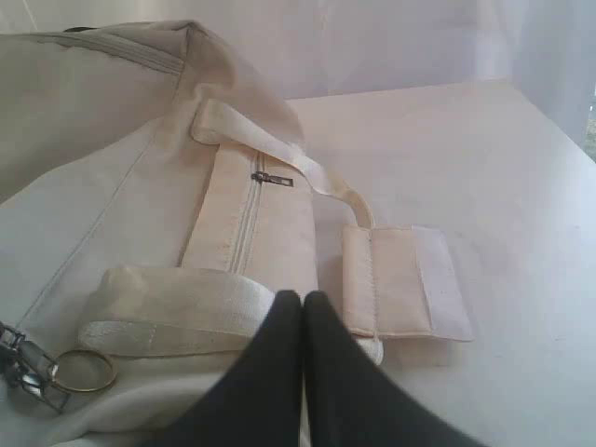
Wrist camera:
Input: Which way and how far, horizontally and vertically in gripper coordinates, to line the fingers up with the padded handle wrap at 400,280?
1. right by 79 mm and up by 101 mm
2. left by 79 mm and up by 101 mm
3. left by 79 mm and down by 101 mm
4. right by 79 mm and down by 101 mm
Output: 4
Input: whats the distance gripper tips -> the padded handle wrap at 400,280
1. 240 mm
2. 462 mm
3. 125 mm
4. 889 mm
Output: 1
